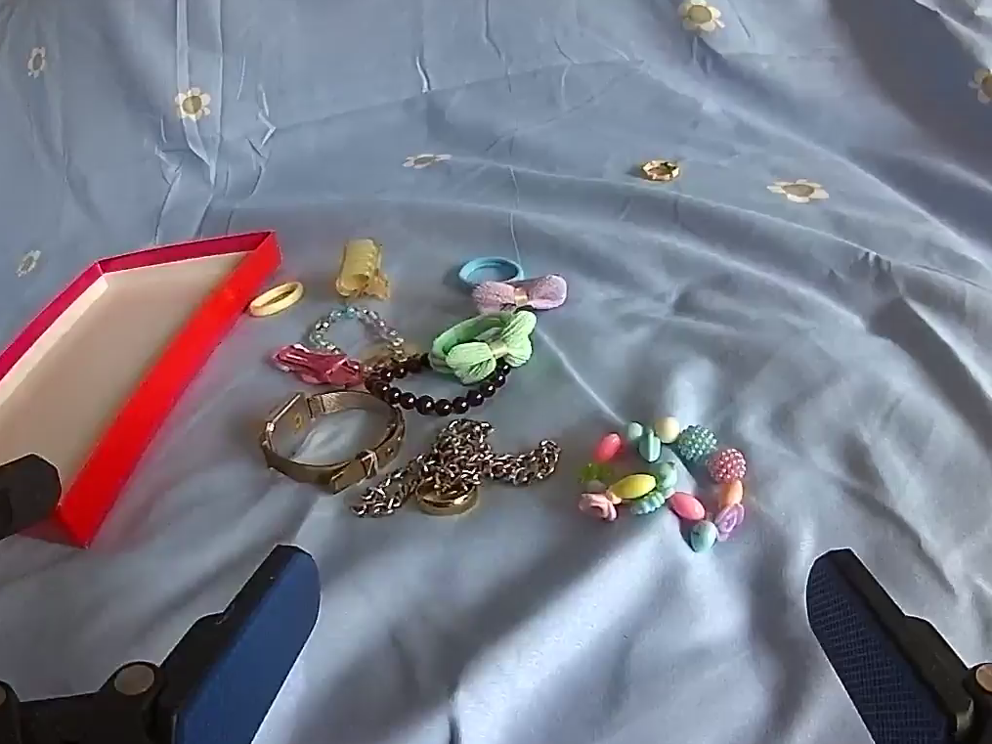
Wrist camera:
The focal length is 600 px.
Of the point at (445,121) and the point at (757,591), the point at (757,591) is lower.
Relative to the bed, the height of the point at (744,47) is 0.075m.
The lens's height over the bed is 0.161m.
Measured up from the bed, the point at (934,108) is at 0.041m.
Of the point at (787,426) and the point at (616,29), the point at (787,426) is lower.
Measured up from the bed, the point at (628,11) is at 0.114m.
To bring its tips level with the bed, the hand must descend 0.052m.
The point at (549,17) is 0.113m above the bed.
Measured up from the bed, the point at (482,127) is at 0.016m.
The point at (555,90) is 0.039m above the bed.
